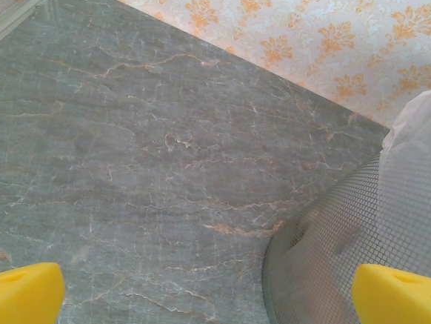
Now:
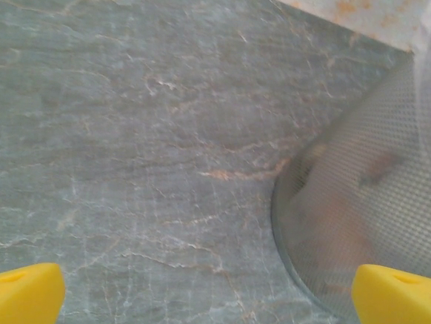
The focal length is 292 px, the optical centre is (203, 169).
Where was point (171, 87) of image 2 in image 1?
[186, 146]
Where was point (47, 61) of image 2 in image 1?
[85, 113]
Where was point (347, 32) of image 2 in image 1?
[346, 111]
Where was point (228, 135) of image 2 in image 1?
[232, 193]
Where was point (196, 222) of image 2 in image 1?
[196, 270]
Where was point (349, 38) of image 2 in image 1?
[348, 117]
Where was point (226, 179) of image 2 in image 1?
[227, 233]
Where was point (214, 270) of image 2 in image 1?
[207, 319]
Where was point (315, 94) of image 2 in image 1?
[313, 164]
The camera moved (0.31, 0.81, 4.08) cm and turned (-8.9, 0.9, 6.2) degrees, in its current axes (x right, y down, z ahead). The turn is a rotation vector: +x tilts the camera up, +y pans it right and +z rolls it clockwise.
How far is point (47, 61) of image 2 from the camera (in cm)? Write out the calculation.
Match in image 1: (85, 113)
Lens distortion: small
With the camera's turn undone = (85, 113) rotated by (8.9, -0.9, -6.2) degrees = (67, 78)
Disparity in x = 67 - 47 = 20 px
Pixels from centre = 67 - 203 = -136 px
Depth = (focal length × move right - pixels from centre × move ahead) / disparity = (292 × 0.31 - (-136) × 4.08) / 20 = (90.52 - (-554.88)) / 20 = 645.4 / 20 = 32.3 cm
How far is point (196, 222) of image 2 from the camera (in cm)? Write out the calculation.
Match in image 1: (196, 270)
Lens distortion: small
With the camera's turn undone = (196, 270) rotated by (8.9, -0.9, -6.2) degrees = (200, 222)
Disparity in x = 200 - 196 = 4 px, too small to triangulate
Depth ≈ 30.6 cm
